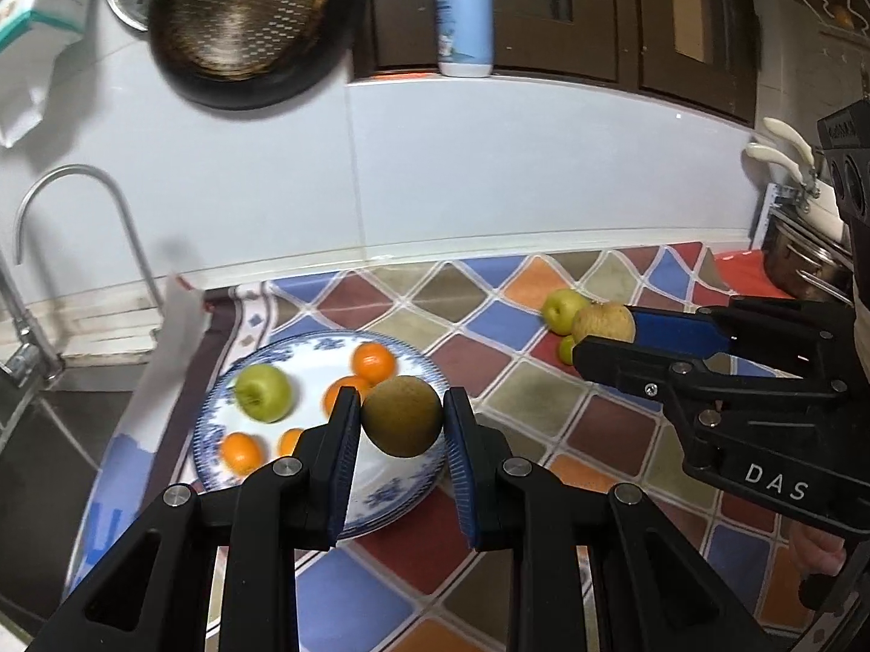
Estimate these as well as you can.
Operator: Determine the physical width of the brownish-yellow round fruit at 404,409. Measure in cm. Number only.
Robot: 2.6
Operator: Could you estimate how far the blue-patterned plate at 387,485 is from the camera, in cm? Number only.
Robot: 23.3
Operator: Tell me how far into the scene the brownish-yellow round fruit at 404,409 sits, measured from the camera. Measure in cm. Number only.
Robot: 11.1
